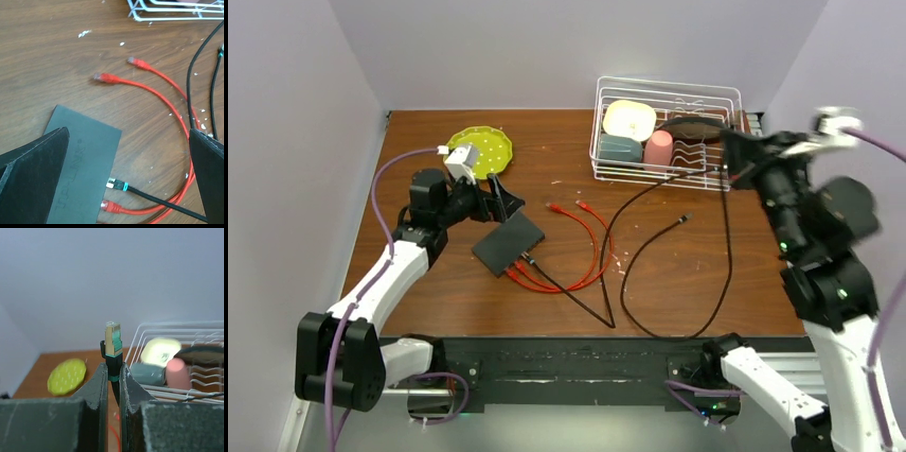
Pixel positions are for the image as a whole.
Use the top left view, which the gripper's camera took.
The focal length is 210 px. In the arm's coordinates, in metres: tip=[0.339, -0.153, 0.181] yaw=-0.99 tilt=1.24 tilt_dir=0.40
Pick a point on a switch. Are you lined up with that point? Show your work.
Switch: pixel (80, 155)
Where the gripper would land if it went straight down: (79, 151)
Error right in the image ~ 0.002 m
Error up in the image ~ -0.005 m
Image right, in the arm's axes = (cos(yaw), sin(yaw)) = (cos(-0.99), sin(-0.99)) = (0.549, -0.836)
Image up, in the arm's axes = (-sin(yaw), cos(yaw)) = (0.836, 0.549)
Move = error right * image right + error up * image up = 0.002 * (0.549, -0.836) + (-0.005) * (0.836, 0.549) = (-0.003, -0.004) m
New position = tip + move = (0.339, -0.153) + (-0.003, -0.004) = (0.336, -0.157) m
Distance to move = sqrt((-0.003)**2 + (-0.004)**2) = 0.005 m
Lined up (within 0.02 m)? 0.005 < 0.02, so yes
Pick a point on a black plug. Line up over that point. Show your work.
Black plug: pixel (114, 184)
Where the gripper would land if it went straight down: (79, 151)
Error right in the image ~ 0.054 m
Error up in the image ~ -0.041 m
Image right, in the arm's axes = (cos(yaw), sin(yaw)) = (cos(-0.99), sin(-0.99)) = (0.549, -0.836)
Image up, in the arm's axes = (-sin(yaw), cos(yaw)) = (0.836, 0.549)
Move = error right * image right + error up * image up = 0.054 * (0.549, -0.836) + (-0.041) * (0.836, 0.549) = (-0.005, -0.068) m
New position = tip + move = (0.339, -0.153) + (-0.005, -0.068) = (0.334, -0.221) m
Distance to move = sqrt((-0.005)**2 + (-0.068)**2) = 0.068 m
Lined up to begin with (within 0.02 m)? 0.068 >= 0.02, so no
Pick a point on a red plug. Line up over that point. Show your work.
Red plug: pixel (109, 206)
Where the gripper would land if it went straight down: (79, 151)
Error right in the image ~ 0.049 m
Error up in the image ~ -0.068 m
Image right, in the arm's axes = (cos(yaw), sin(yaw)) = (cos(-0.99), sin(-0.99)) = (0.549, -0.836)
Image up, in the arm's axes = (-sin(yaw), cos(yaw)) = (0.836, 0.549)
Move = error right * image right + error up * image up = 0.049 * (0.549, -0.836) + (-0.068) * (0.836, 0.549) = (-0.030, -0.078) m
New position = tip + move = (0.339, -0.153) + (-0.030, -0.078) = (0.309, -0.231) m
Distance to move = sqrt((-0.030)**2 + (-0.078)**2) = 0.084 m
Lined up to begin with (within 0.02 m)? 0.084 >= 0.02, so no
